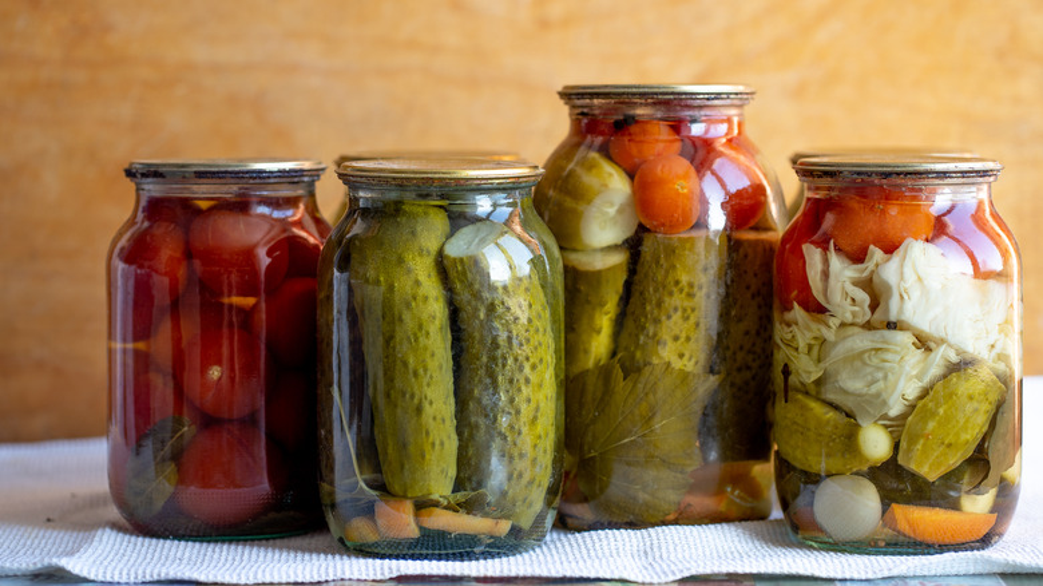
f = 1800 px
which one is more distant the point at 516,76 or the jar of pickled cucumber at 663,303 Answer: point at 516,76
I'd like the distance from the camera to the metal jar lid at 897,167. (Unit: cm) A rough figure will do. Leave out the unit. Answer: 76
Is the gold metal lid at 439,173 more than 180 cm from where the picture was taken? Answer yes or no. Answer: No
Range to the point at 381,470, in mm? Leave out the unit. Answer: 771
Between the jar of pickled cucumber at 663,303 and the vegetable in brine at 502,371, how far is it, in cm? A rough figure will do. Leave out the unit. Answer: 9
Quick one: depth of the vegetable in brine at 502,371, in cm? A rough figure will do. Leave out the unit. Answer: 76
